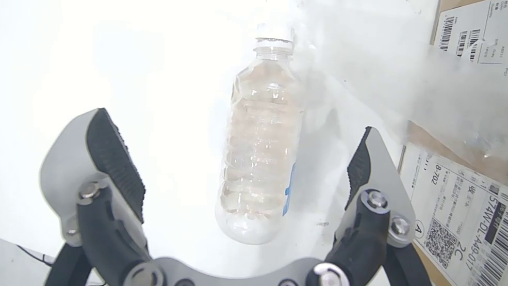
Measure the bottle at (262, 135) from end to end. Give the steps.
True span: about 17.6 cm
Edge pixels: (248, 243), (278, 23)
Span in the image = sqrt((278 - 248)^2 + (243 - 23)^2) = 222 px
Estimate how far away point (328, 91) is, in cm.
23.4
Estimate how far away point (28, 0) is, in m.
0.233
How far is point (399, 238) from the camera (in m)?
0.082
